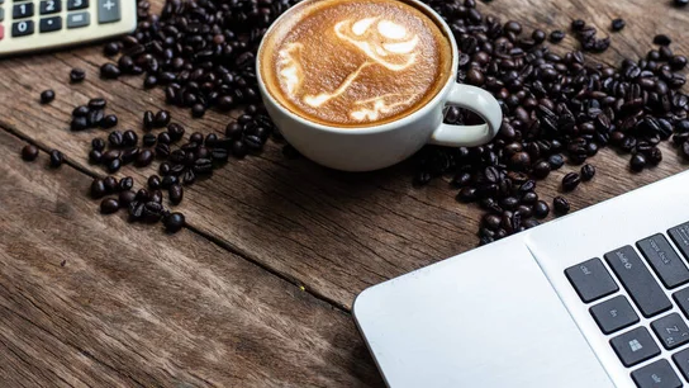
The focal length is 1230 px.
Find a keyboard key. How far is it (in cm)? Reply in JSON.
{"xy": [638, 282], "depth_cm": 55.8}
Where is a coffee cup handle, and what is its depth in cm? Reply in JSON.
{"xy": [470, 132], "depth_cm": 61.7}
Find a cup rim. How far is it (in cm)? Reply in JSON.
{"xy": [388, 123], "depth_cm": 58.1}
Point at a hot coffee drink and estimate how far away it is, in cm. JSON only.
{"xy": [356, 61], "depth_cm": 60.9}
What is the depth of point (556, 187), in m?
0.64
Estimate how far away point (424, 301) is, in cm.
56.1
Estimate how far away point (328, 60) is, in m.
0.61
